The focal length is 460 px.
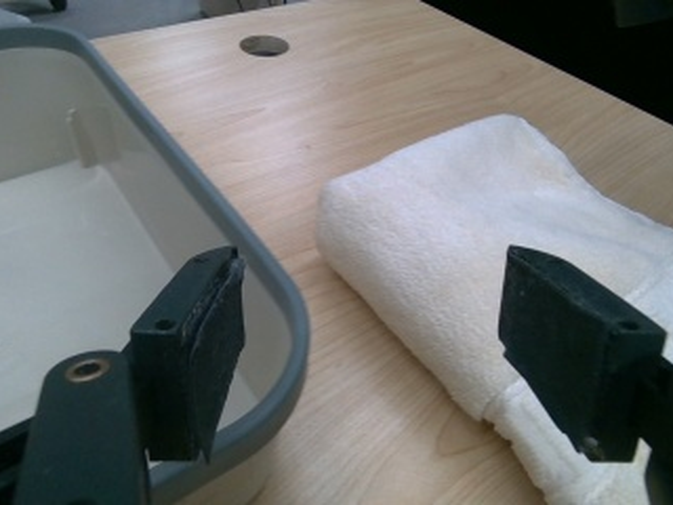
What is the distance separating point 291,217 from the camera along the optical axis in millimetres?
290

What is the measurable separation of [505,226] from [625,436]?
0.154m

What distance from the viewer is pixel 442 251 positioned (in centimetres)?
20.3

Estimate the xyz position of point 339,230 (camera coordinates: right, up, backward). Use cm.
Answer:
(0.1, 1.1, -22.6)

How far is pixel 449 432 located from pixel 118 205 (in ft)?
0.745

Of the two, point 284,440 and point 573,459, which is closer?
point 573,459

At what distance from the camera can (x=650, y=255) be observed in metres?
0.229

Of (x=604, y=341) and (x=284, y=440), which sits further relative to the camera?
(x=284, y=440)

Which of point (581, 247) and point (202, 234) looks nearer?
point (202, 234)

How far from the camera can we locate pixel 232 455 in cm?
10.4

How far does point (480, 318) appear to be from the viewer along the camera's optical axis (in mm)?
189

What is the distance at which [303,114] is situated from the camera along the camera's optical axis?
373 millimetres

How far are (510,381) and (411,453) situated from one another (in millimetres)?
55

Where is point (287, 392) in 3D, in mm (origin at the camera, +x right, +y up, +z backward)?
(-13, -37, -119)

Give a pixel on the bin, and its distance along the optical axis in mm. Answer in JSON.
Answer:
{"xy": [184, 179], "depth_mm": 179}

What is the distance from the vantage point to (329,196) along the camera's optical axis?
232 mm

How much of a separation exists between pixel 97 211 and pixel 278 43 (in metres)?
0.278

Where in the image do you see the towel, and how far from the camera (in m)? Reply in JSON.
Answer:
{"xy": [507, 211], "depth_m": 0.232}

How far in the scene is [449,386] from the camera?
0.196 metres
